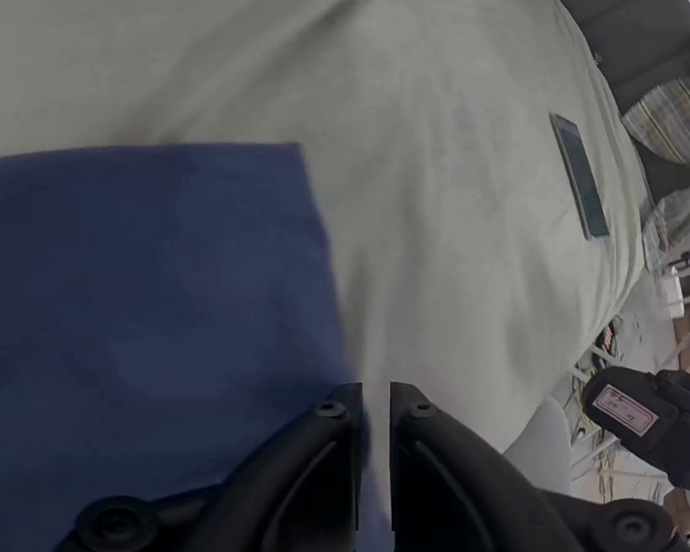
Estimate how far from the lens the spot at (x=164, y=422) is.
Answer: ~11.5 cm.
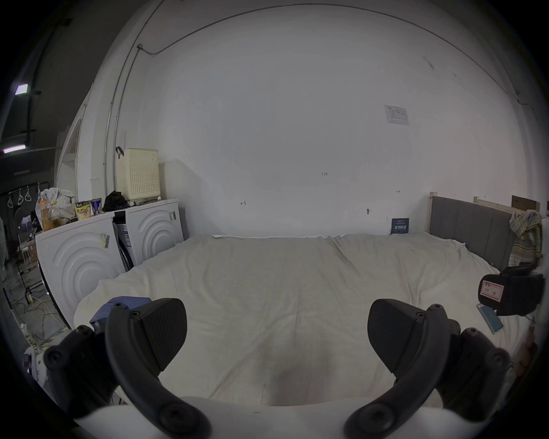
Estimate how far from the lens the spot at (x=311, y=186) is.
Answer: ~116.5 cm.
